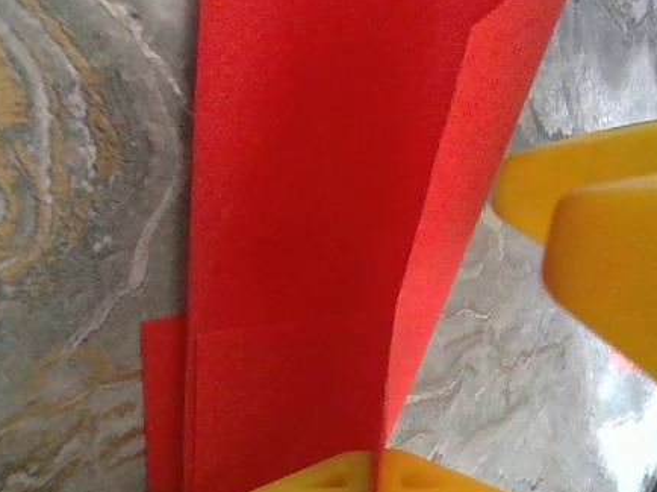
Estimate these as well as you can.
Input: Estimate the true distance between the spot at pixel 274,0 and the spot at pixel 374,262. Use metres.
Output: 0.045 m
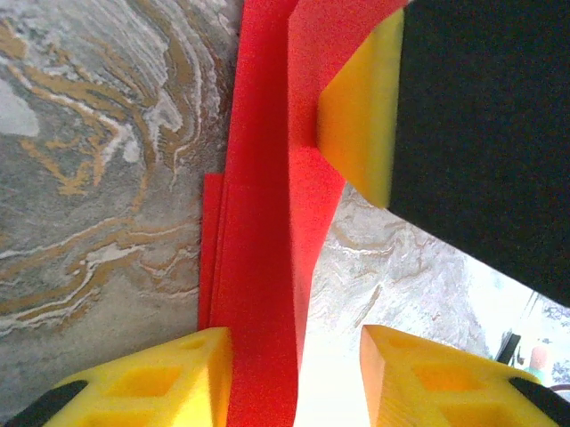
Input: Estimate the true distance between the spot at pixel 329,403 and the spot at pixel 61,34. Use metres.
Output: 0.149 m
